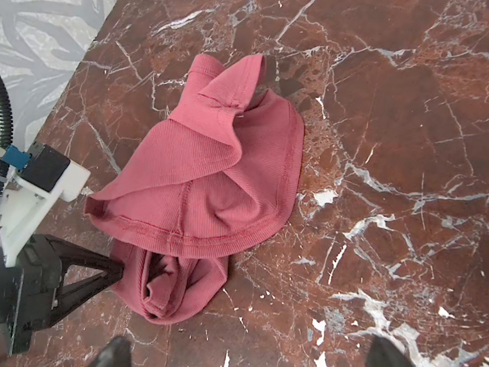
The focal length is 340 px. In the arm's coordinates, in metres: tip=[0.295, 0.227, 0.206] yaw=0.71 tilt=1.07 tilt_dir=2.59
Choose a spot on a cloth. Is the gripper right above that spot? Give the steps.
Cloth: at (198, 199)
Spot straight below the gripper: (375, 361)
Gap right in the image ≈ -0.121 m
Gap up in the image ≈ 0.121 m
Image right, in the arm's axes = (cos(yaw), sin(yaw)) = (cos(0.71), sin(0.71)) = (0.758, 0.652)
Image up, in the arm's axes = (-sin(yaw), cos(yaw)) = (-0.652, 0.758)
Move = gap right × image right + gap up × image up = -0.121 × (0.758, 0.652) + 0.121 × (-0.652, 0.758) = (-0.171, 0.013) m
Goal = tip + move = (0.295, 0.227) + (-0.171, 0.013) = (0.124, 0.240) m
Distance to move = √((-0.171)² + 0.013²) = 0.171 m
Lined up (within 0.02 m)? 0.171 ≥ 0.02, so no
